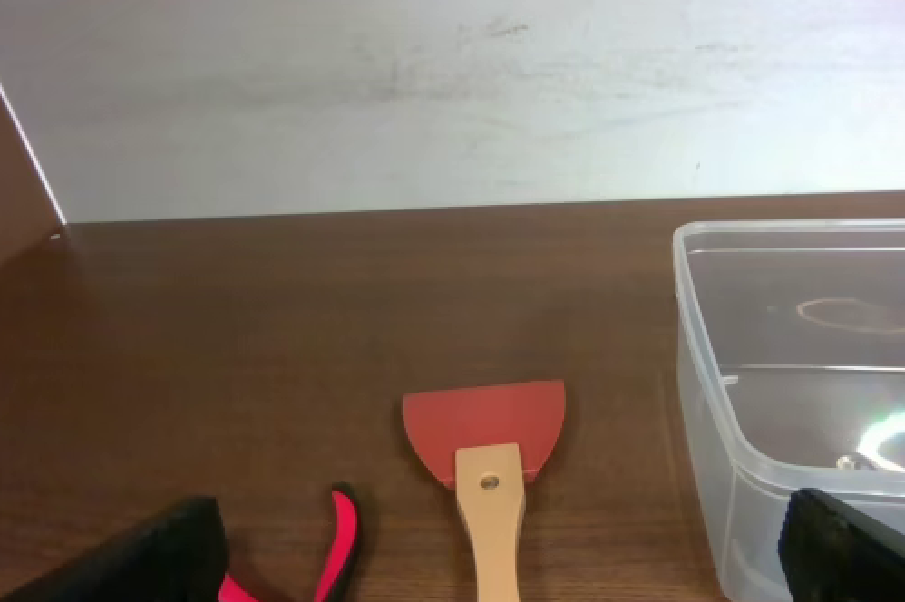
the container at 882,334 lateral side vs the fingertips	right
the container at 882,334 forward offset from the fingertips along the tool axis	9.2 inches
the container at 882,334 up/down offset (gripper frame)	3.5 inches down
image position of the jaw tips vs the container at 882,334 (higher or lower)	lower
